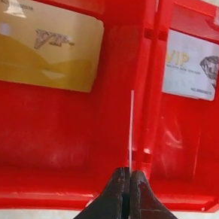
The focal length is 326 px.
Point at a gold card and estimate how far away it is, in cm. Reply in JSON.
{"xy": [44, 49], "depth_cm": 26.9}
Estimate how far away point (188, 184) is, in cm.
33.7
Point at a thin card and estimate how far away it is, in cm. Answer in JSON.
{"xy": [132, 129], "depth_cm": 23.4}
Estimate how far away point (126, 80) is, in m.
0.245
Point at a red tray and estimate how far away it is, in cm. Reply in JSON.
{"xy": [53, 190], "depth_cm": 24.9}
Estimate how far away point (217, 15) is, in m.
0.251
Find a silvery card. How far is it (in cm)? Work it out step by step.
Position in the image: (191, 65)
Opposite edges: (186, 96), (195, 38)
Size in the image = √((195 - 186)² + (96 - 38)²) = 59 px
True size ≈ 5.5 cm
Distance = focal length · true size / size in the image = 326 · 5.5 / 59 = 30.4 cm
